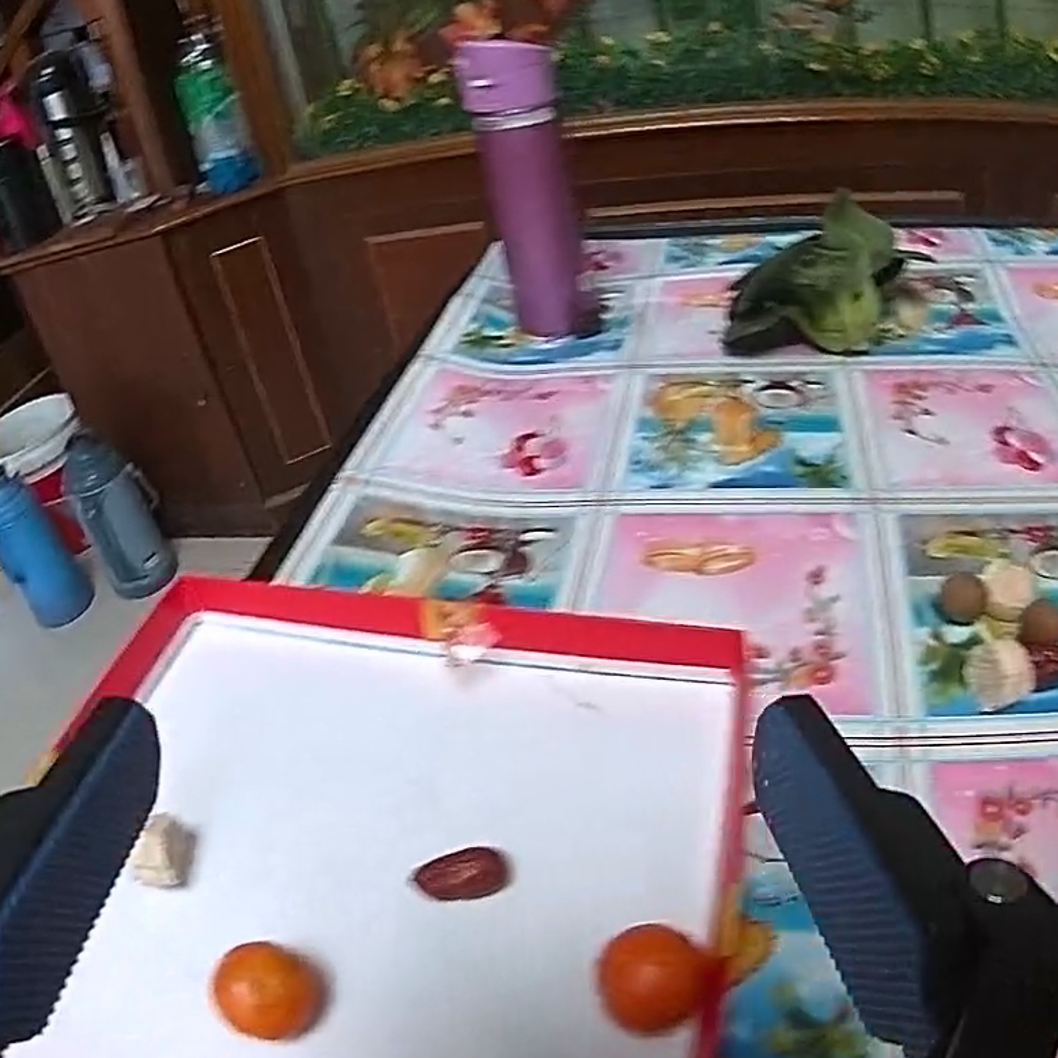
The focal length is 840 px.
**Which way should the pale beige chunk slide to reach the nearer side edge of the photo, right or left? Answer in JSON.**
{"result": "left"}

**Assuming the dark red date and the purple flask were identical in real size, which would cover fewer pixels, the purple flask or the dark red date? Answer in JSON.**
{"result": "the purple flask"}

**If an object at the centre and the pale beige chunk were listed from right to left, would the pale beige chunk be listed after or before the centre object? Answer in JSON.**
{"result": "after"}

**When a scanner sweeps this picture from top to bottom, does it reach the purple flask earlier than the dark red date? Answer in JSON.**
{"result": "yes"}

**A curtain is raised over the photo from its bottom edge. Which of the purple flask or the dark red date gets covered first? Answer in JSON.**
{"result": "the dark red date"}

